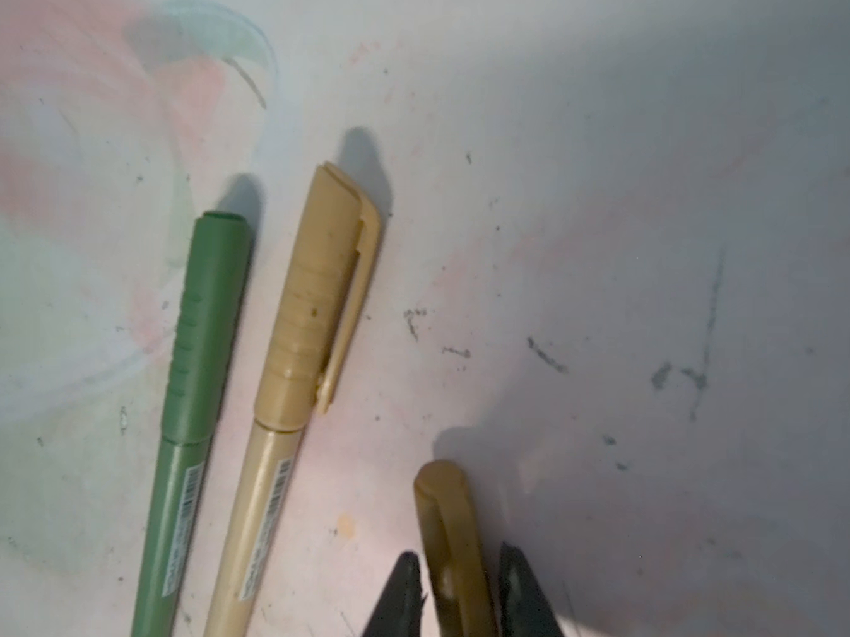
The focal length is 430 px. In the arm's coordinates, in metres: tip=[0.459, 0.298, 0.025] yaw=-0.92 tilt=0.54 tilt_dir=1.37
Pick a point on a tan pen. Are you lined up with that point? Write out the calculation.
Tan pen: at (341, 221)
Going straight down, the gripper lands at: (450, 574)
Offset right in the picture ≈ -0.023 m
Offset up in the picture ≈ 0.073 m
Picture right, in the arm's axes = (cos(yaw), sin(yaw)) = (cos(-0.92), sin(-0.92)) = (0.606, -0.796)
Picture up, in the arm's axes = (-sin(yaw), cos(yaw)) = (0.796, 0.606)
Move = offset right × picture right + offset up × picture up = -0.023 × (0.606, -0.796) + 0.073 × (0.796, 0.606) = (0.044, 0.063) m
Target = tip + move = (0.459, 0.298) + (0.044, 0.063) = (0.503, 0.361) m
Distance to move = √(0.044² + 0.063²) = 0.077 m
Lined up (within 0.02 m)? 0.077 ≥ 0.02, so no
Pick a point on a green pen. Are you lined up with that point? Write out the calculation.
Green pen: at (219, 255)
Going straight down, the gripper lands at: (450, 574)
Offset right in the picture ≈ -0.058 m
Offset up in the picture ≈ 0.067 m
Picture right, in the arm's axes = (cos(yaw), sin(yaw)) = (cos(-0.92), sin(-0.92)) = (0.606, -0.796)
Picture up, in the arm's axes = (-sin(yaw), cos(yaw)) = (0.796, 0.606)
Move = offset right × picture right + offset up × picture up = -0.058 × (0.606, -0.796) + 0.067 × (0.796, 0.606) = (0.018, 0.087) m
Target = tip + move = (0.459, 0.298) + (0.018, 0.087) = (0.477, 0.385) m
Distance to move = √(0.018² + 0.087²) = 0.089 m
Lined up (within 0.02 m)? 0.089 ≥ 0.02, so no
